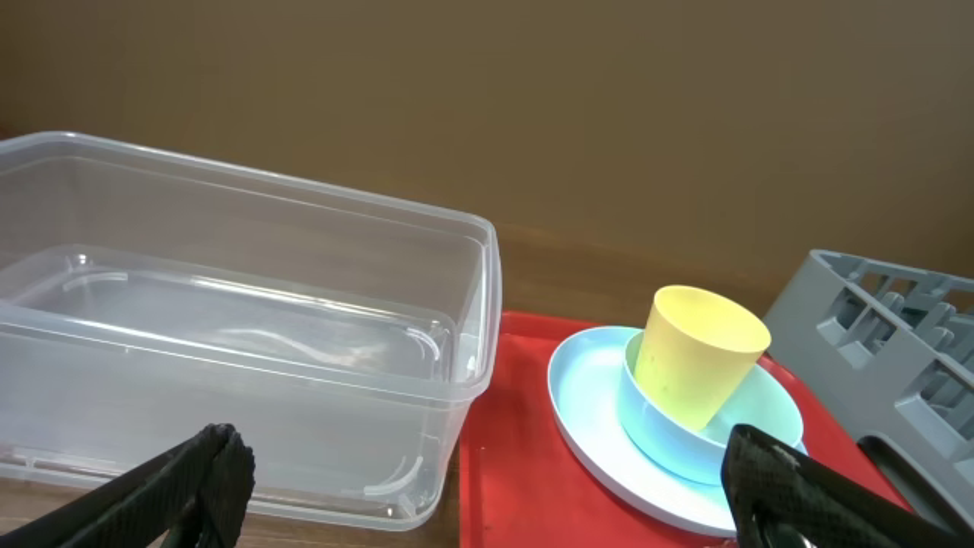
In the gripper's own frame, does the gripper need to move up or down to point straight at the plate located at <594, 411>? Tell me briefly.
Go down.

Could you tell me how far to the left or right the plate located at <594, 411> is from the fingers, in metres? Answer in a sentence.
I need to move sideways to line up with the plate located at <594, 411>, and the move is 0.076 metres right.

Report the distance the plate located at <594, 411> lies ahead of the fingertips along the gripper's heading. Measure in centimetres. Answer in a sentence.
The along-axis distance from the fingertips to the plate located at <594, 411> works out to 20.4 centimetres.

